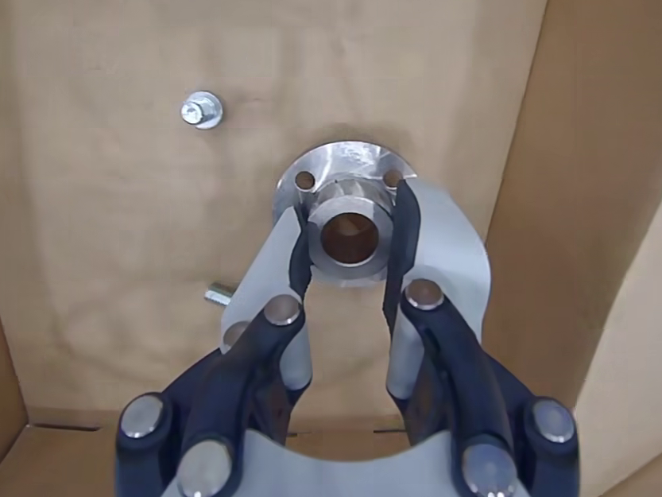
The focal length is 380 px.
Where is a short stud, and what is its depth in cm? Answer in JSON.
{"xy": [217, 294], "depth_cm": 15.5}
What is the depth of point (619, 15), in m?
0.109
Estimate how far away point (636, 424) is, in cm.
15.4
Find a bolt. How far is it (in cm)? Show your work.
Position in the image: (201, 110)
Edge pixels: (180, 110), (222, 110)
Apparent size = 222 - 180 = 42 px
Physical size ~ 1.3 cm
Distance from the camera = focal length * physical size / apparent size = 380 * 1.3 / 42 = 11.8 cm
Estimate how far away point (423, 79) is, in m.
0.143
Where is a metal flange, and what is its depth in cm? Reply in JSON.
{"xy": [342, 161], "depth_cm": 13.8}
